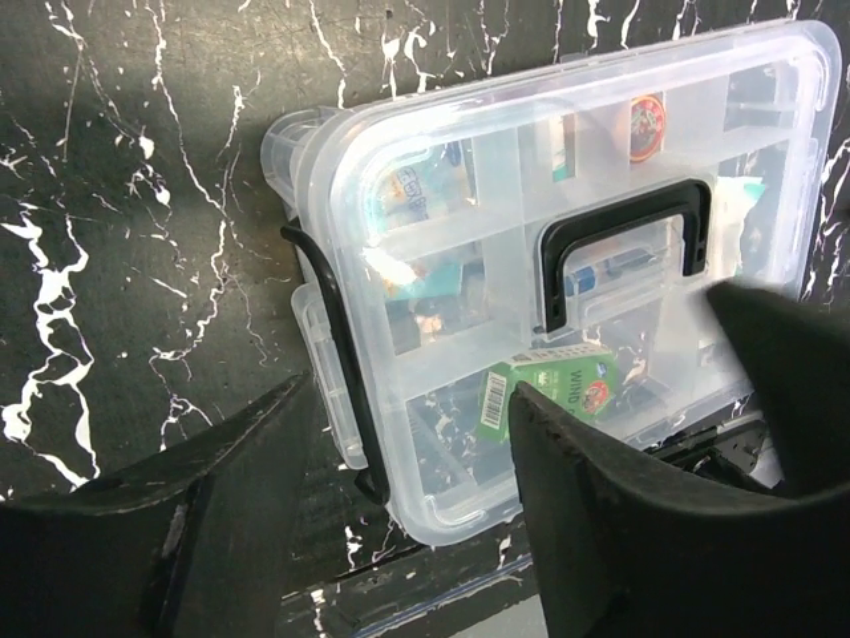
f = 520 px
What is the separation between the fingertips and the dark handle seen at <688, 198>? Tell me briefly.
13.1 cm away.
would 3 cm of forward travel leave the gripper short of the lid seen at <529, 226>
Yes.
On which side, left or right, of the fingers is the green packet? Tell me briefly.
Right, no doubt.
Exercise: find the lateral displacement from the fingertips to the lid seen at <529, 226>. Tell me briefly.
Maybe 3.8 cm to the right.
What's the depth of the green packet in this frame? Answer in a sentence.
It's 21.3 cm away.
